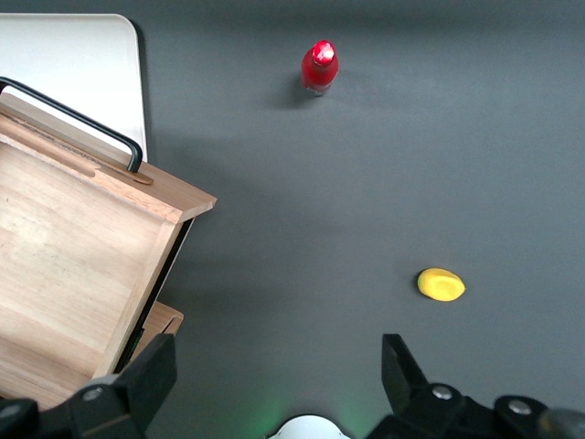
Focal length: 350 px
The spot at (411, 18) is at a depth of 58 cm.
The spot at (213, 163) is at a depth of 63 cm.
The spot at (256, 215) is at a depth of 65 cm.
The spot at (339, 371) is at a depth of 72 cm.
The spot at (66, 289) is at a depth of 46 cm.
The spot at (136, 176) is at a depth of 37 cm.
